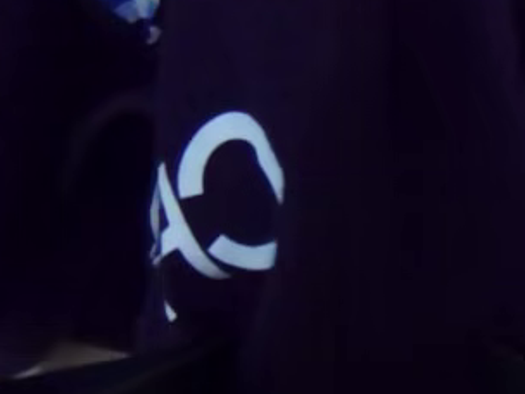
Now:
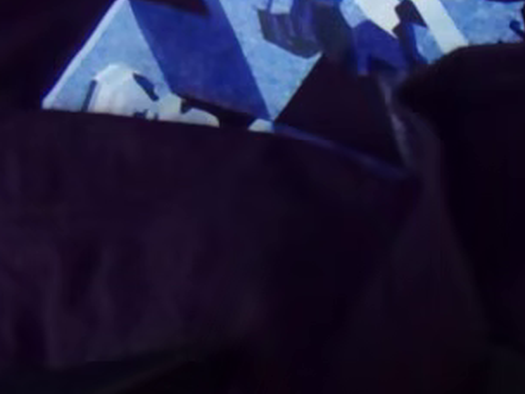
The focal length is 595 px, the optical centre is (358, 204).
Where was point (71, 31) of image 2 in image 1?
out of view
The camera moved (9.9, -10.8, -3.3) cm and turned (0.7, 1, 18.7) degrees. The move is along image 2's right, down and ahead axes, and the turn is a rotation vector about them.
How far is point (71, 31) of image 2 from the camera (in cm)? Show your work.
Same point in image 1: out of view, so can't triangulate
Estimated depth ≈ 16.2 cm
